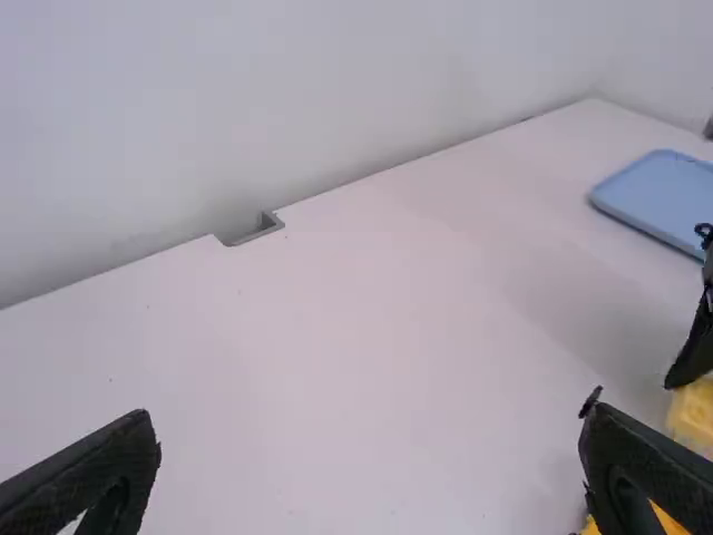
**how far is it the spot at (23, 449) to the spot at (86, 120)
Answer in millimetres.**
229 mm

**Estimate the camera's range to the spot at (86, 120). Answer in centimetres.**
32.3 cm

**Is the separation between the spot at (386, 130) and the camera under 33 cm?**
no

